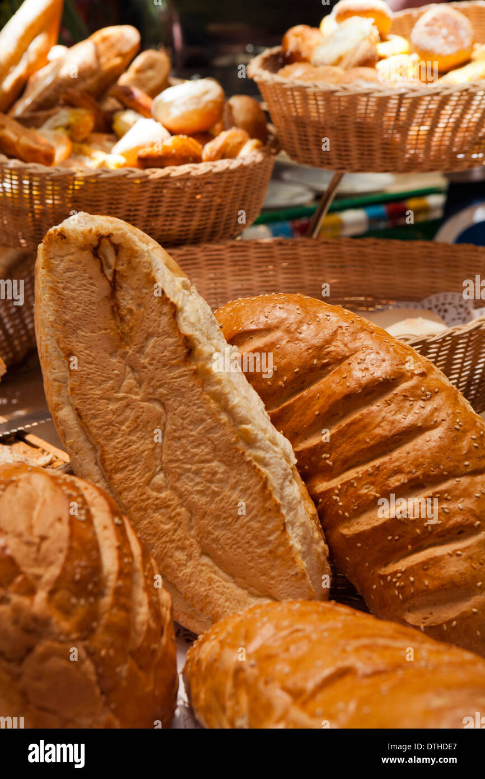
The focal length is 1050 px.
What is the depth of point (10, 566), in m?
0.857
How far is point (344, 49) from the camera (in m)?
1.477
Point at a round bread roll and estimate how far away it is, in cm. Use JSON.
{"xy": [190, 107], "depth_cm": 143.3}
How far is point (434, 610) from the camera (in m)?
1.029
